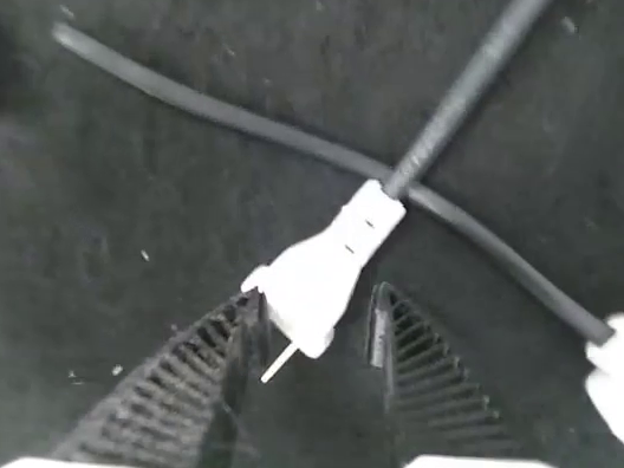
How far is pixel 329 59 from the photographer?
0.111m

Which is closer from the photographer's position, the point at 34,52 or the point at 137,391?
the point at 137,391

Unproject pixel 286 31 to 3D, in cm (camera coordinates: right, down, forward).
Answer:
(-0.5, -4.2, 11.1)

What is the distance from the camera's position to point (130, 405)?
0.091 m

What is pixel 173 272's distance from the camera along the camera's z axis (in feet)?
0.435

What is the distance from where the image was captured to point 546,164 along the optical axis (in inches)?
4.43

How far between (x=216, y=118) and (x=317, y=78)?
0.93 inches

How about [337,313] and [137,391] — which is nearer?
[137,391]

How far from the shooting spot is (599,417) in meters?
0.129

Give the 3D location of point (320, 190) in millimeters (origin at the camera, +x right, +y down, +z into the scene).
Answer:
(2, -10, 121)

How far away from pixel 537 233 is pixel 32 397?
0.140m

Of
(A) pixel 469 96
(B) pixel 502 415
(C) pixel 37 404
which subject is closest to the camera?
(B) pixel 502 415

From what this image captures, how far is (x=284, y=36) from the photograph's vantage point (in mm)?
111

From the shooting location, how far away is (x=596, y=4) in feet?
0.335

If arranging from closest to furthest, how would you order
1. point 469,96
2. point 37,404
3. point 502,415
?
point 502,415
point 469,96
point 37,404

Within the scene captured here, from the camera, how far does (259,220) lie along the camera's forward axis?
0.410 ft

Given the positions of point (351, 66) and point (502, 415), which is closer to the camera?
point (502, 415)

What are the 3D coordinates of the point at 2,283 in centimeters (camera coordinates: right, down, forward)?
(-8.1, 1.3, 14.0)

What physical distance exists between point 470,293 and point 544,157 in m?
0.034

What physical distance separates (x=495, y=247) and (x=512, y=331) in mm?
22

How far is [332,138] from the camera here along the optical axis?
0.383 ft

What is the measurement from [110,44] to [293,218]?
0.055m

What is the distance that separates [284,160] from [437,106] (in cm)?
3.5
